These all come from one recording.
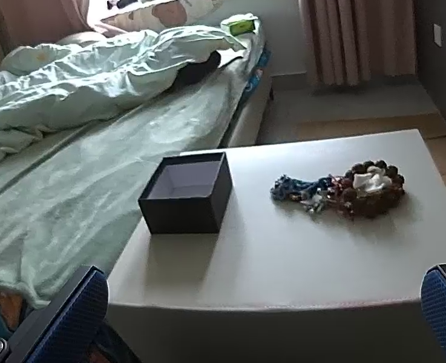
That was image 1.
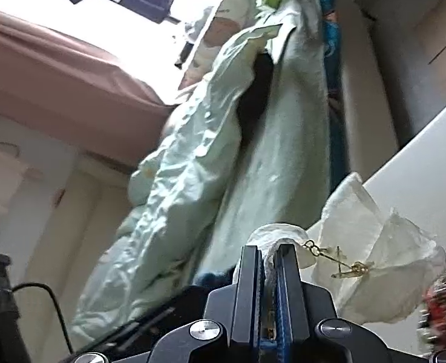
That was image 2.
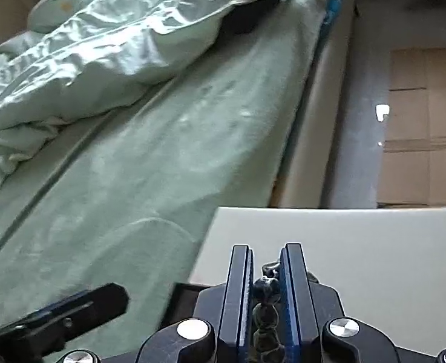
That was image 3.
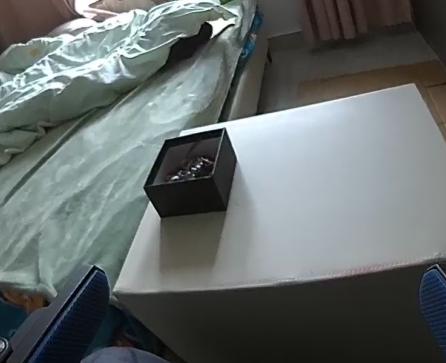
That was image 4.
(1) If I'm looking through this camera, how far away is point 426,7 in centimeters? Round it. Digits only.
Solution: 138
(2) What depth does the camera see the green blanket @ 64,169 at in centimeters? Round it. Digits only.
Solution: 77
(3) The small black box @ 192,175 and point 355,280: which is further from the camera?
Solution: small black box @ 192,175
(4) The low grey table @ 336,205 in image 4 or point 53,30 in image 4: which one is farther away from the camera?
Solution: point 53,30 in image 4
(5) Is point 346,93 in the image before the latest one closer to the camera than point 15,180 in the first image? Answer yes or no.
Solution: No.
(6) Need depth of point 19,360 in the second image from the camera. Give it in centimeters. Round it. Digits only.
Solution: 19
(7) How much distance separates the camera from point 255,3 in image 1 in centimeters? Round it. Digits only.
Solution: 183
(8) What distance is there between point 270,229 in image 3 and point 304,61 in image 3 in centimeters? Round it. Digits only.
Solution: 47
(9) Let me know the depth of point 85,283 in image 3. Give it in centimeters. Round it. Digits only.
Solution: 44
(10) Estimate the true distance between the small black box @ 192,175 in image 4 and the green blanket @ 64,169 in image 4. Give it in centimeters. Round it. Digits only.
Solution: 40
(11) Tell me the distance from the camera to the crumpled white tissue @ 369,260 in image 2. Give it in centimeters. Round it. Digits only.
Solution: 14
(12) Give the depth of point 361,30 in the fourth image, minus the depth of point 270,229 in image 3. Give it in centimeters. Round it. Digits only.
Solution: 133
